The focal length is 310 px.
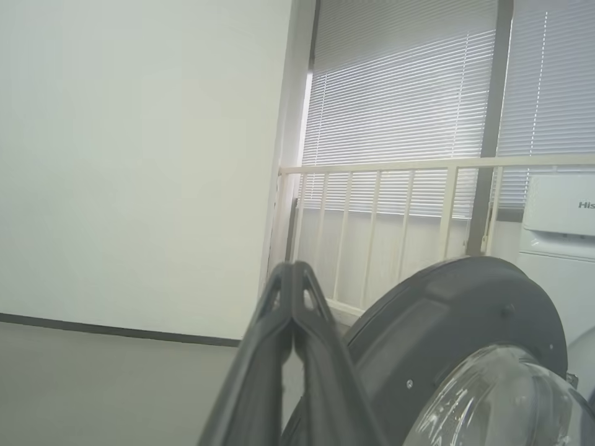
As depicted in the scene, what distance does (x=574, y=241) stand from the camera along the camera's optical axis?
416 millimetres

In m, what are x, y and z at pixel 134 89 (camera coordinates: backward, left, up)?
(-1.210, 0.671, 0.550)

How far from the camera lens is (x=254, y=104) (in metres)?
1.331

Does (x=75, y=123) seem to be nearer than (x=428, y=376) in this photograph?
No

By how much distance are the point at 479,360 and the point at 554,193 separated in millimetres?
344

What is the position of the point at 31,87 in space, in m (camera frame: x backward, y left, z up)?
(-1.118, 1.039, 0.533)

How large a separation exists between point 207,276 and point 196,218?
26.7cm

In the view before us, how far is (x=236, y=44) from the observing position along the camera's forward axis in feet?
4.197

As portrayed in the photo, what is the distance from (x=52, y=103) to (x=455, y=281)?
1.508 metres

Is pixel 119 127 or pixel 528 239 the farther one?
pixel 119 127

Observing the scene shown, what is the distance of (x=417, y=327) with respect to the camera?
22.8cm

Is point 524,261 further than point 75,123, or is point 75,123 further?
point 75,123

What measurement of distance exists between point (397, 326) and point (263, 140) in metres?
1.238

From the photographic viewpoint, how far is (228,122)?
131.6 centimetres

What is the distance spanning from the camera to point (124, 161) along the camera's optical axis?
1.233 m

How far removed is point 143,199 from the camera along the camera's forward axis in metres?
1.269

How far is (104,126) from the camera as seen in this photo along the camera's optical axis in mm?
1200
